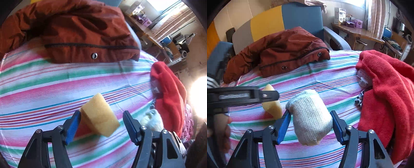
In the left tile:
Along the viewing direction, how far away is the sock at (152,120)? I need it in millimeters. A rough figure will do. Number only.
110

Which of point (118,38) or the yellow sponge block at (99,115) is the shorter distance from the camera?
yellow sponge block at (99,115)

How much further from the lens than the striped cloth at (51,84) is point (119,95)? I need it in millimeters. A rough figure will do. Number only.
60

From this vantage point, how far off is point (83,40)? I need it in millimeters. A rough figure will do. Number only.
142

